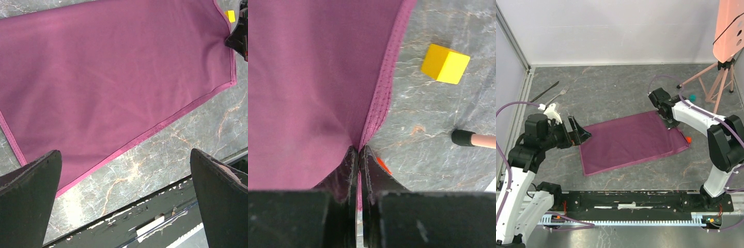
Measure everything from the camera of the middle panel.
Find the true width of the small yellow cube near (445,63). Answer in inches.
around 1.4 inches

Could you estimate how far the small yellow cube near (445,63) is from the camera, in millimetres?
around 181 millimetres

